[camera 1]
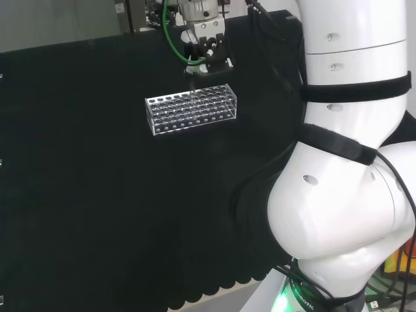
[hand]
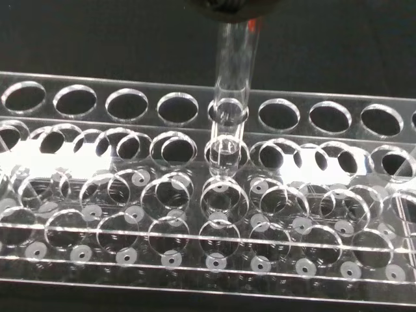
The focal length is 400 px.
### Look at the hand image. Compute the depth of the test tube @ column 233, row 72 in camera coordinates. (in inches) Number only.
6.5

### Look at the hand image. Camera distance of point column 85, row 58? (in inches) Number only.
11.8

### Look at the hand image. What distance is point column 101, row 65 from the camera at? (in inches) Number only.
11.6

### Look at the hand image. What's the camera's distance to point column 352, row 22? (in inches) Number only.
13.2

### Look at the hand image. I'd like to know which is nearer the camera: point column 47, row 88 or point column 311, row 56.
point column 47, row 88

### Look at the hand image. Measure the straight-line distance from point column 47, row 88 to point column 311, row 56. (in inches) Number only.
8.0

